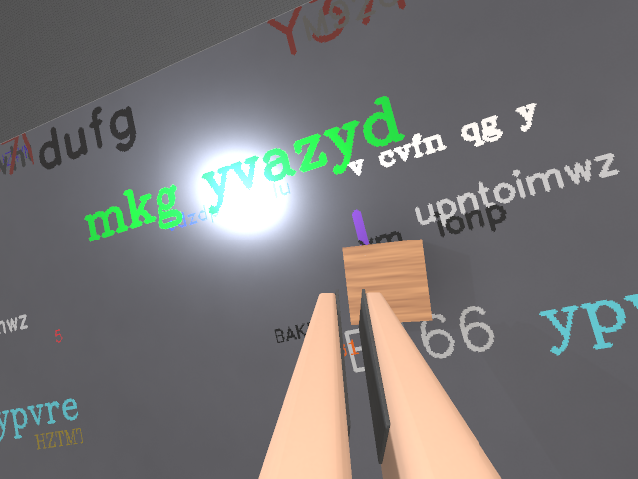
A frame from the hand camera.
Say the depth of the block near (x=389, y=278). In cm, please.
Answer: Maybe 15.1 cm.
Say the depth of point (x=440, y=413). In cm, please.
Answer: Maybe 6.2 cm.
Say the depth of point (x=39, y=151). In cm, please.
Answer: Maybe 25.5 cm.
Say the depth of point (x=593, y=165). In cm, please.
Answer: Maybe 16.2 cm.
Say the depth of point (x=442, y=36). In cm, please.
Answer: Maybe 18.2 cm.
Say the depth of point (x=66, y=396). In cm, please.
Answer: Maybe 24.3 cm.
